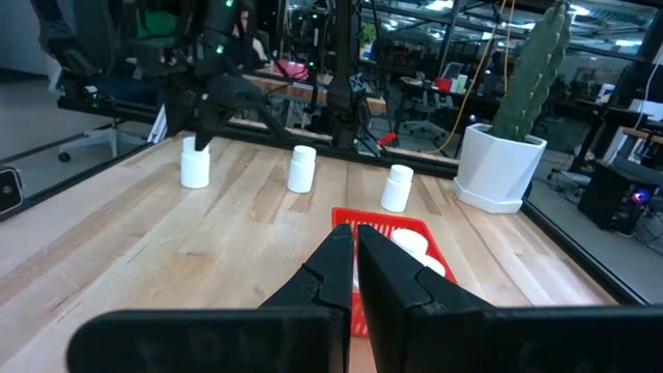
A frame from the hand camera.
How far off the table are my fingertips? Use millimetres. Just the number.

182

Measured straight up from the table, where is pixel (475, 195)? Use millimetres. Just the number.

19

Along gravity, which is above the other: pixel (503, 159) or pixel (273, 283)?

pixel (503, 159)

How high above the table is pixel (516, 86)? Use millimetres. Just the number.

216

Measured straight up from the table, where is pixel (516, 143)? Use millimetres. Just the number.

131

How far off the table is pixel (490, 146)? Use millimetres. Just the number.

115

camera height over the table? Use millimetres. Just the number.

241

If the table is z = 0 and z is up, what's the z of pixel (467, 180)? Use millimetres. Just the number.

39

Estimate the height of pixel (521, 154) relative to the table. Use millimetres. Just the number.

115

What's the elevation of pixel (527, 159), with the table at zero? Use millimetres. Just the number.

107

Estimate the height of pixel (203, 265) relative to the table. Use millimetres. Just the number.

0

